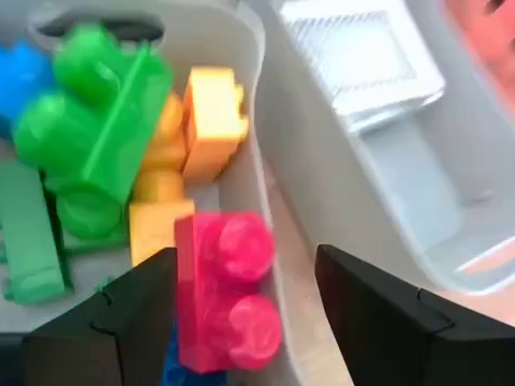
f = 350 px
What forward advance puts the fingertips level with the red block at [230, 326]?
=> 0.6 centimetres
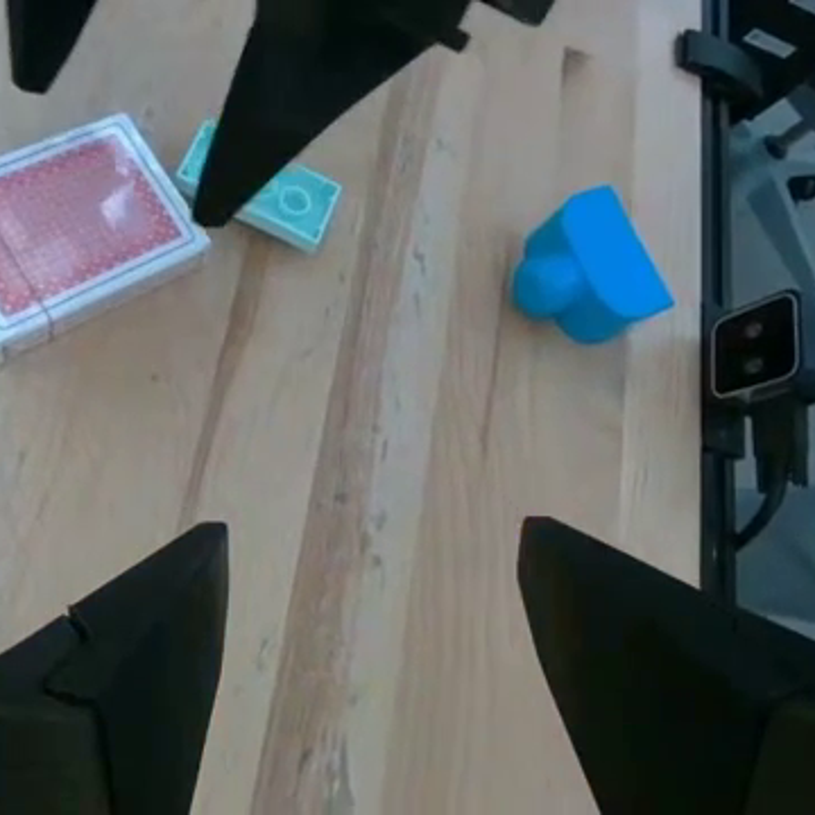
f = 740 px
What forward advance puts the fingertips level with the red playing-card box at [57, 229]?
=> 17.6 centimetres
